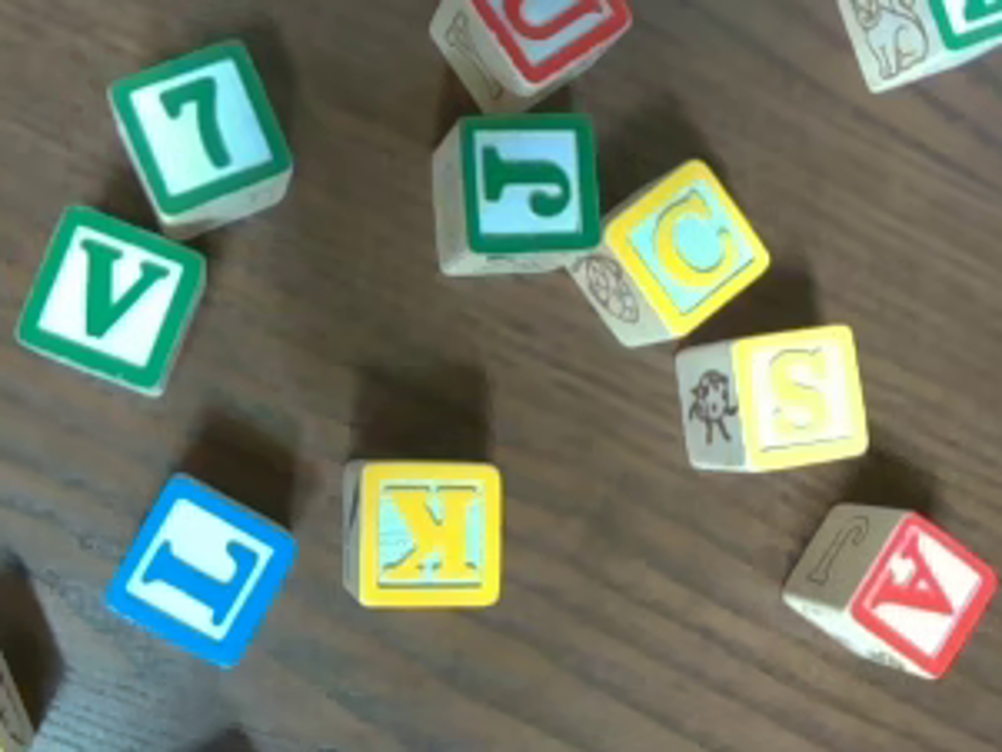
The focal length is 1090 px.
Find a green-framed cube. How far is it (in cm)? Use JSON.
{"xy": [118, 287], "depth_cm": 21.8}
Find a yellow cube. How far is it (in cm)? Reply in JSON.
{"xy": [421, 504], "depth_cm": 22.8}
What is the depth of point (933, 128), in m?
0.281
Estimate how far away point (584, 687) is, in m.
0.265
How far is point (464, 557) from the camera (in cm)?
22.9
